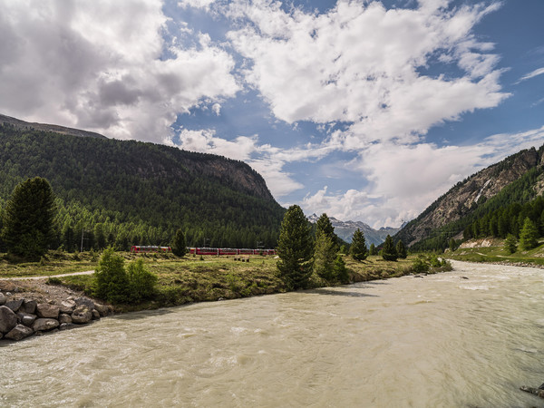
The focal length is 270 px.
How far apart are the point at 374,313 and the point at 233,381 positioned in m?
18.7

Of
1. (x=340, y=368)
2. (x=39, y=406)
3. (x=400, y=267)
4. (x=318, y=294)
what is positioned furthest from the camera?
(x=400, y=267)

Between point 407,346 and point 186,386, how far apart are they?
13.1 metres

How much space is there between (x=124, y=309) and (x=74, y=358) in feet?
41.5

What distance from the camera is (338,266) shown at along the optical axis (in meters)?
51.7

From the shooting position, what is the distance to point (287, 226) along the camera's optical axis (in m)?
44.1

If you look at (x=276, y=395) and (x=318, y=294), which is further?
(x=318, y=294)

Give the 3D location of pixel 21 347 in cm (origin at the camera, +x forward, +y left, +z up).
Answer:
(1572, 1469, -842)

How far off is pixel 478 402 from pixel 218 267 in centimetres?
4296

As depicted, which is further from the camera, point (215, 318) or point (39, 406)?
point (215, 318)

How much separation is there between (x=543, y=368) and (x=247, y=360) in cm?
1487

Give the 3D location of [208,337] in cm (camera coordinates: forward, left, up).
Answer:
(1808, 431, -901)

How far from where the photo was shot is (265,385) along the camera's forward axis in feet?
37.8

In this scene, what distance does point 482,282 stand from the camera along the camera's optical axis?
165 ft

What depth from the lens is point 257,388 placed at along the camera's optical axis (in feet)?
37.1

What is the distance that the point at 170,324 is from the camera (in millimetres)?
21641

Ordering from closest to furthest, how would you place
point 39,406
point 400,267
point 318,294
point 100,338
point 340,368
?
point 39,406 → point 340,368 → point 100,338 → point 318,294 → point 400,267

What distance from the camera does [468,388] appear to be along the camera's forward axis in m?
11.4

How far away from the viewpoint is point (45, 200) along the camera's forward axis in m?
45.2

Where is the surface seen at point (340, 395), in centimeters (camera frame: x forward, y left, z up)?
(1069, -273, -764)

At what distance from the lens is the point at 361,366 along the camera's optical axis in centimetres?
1352

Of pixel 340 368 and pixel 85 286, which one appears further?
pixel 85 286

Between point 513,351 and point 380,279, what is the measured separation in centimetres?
4814
